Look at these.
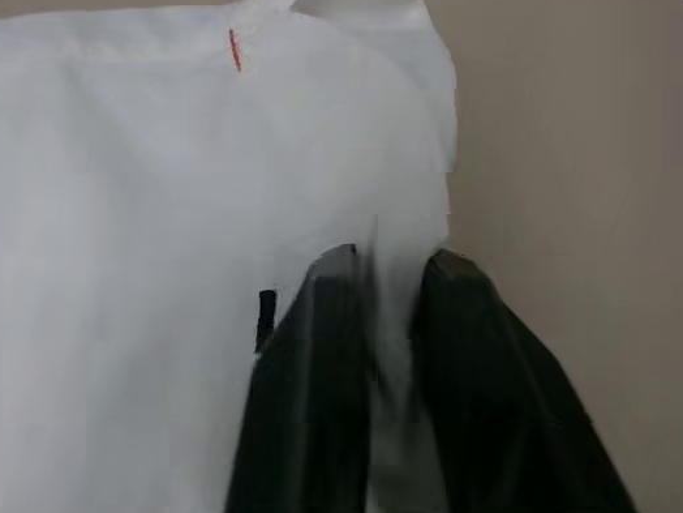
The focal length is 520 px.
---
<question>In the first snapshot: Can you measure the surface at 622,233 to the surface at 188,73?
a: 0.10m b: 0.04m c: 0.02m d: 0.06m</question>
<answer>a</answer>
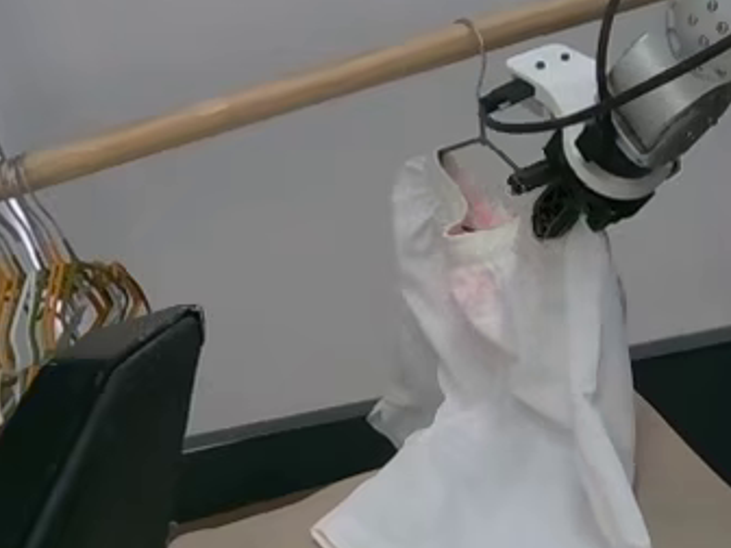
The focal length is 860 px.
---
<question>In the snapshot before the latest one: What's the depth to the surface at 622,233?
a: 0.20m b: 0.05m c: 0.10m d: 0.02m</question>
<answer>c</answer>
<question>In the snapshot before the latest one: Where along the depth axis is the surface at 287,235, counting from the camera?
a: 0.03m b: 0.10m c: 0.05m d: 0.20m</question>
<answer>b</answer>
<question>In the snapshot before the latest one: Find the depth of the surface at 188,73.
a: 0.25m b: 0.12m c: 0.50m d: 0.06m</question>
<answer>b</answer>
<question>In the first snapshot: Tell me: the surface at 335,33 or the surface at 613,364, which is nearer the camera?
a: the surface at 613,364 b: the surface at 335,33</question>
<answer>a</answer>
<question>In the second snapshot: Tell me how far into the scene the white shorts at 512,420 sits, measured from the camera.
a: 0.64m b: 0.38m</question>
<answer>a</answer>
